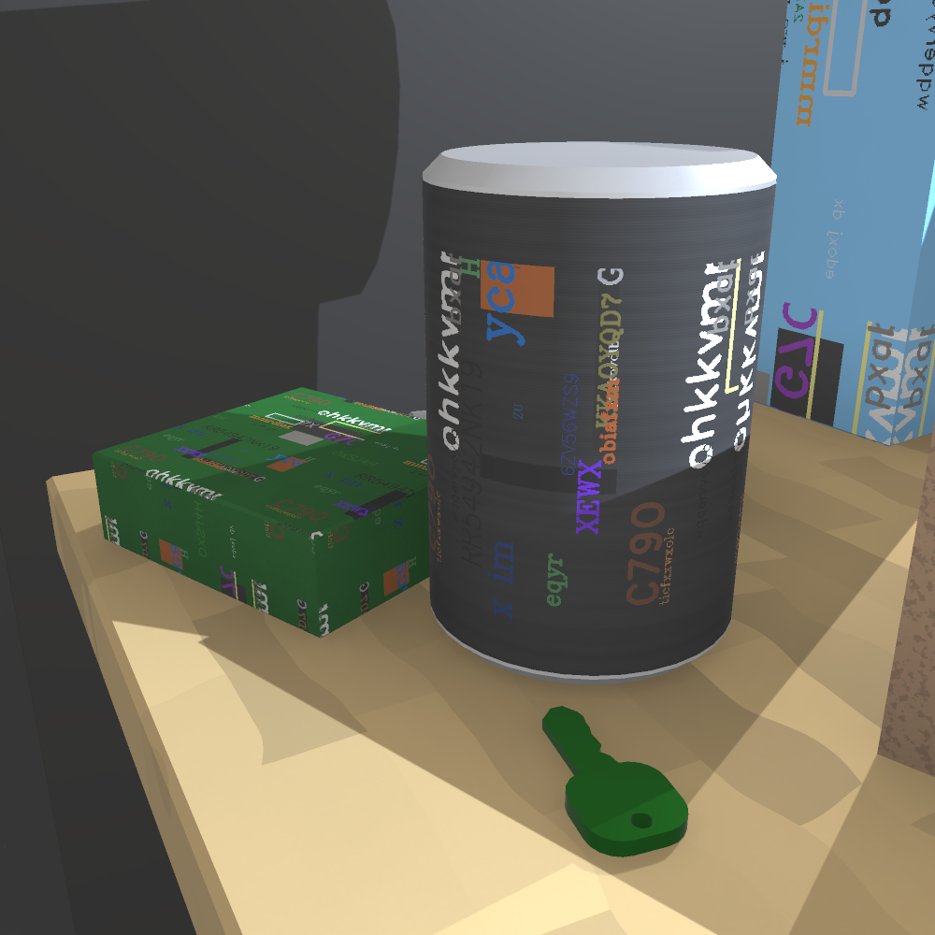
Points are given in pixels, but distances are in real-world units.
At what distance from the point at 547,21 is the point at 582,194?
53.5 centimetres

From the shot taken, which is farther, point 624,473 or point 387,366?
point 387,366

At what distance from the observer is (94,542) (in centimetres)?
29.4

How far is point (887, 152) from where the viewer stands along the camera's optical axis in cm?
34.2

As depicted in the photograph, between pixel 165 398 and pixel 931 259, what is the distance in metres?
0.441

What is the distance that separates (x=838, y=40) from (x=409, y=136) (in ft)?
1.121

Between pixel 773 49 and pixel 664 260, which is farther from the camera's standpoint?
pixel 773 49

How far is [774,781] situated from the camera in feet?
0.643

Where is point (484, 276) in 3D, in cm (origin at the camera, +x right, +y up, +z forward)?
(0.3, 3.7, 19.8)

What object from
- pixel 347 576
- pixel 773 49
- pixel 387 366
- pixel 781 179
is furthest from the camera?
pixel 773 49

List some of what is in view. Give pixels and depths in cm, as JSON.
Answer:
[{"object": "can", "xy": [590, 398], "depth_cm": 19.8}]

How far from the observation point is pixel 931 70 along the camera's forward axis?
32.4 cm

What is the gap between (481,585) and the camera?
0.732 ft

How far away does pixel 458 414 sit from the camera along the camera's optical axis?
0.214 meters

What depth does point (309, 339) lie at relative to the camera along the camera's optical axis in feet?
2.150

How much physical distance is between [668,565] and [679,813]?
0.052 m

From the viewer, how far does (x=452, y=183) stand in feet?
0.652

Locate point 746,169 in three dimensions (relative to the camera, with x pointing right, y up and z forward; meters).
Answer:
(0.053, 0.057, 0.196)
